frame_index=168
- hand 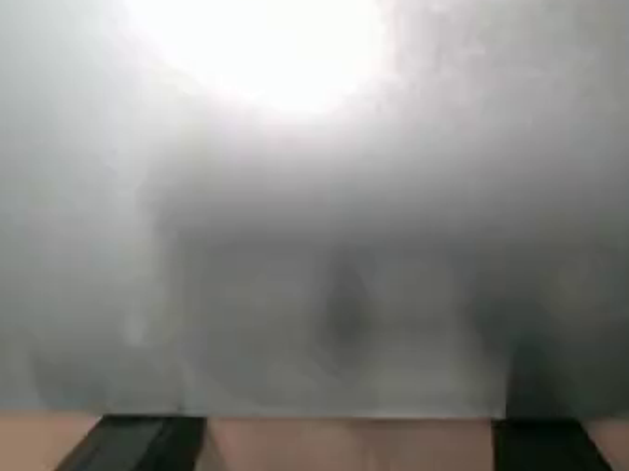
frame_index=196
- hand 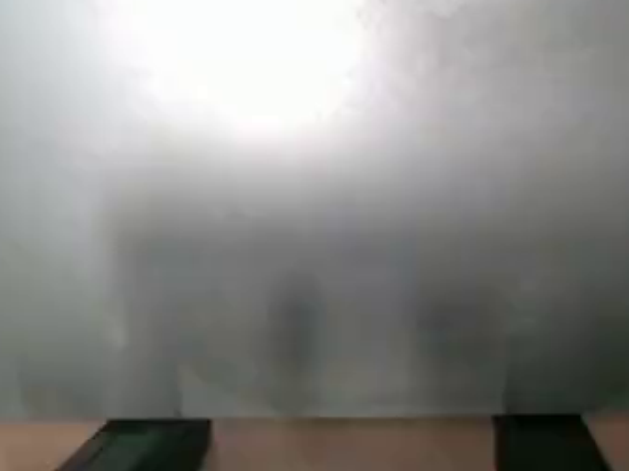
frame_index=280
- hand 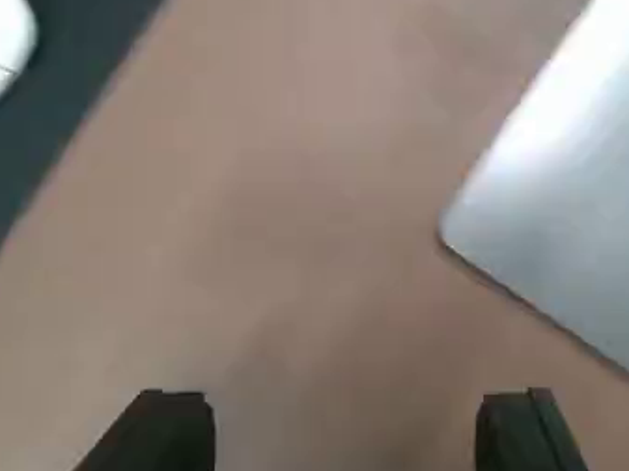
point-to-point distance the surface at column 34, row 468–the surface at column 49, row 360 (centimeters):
4.5
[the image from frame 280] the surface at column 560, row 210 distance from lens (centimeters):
26.5
